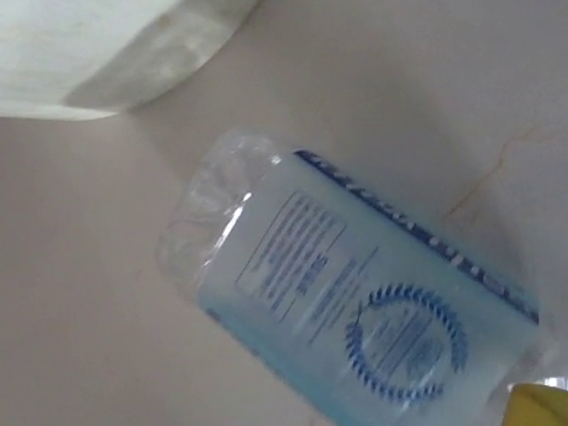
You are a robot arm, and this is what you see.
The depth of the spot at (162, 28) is 0.19 m.
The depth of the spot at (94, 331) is 0.25 m.
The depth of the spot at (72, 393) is 0.26 m.
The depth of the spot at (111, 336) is 0.25 m.
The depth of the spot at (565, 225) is 0.18 m.
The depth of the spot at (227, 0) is 0.20 m.
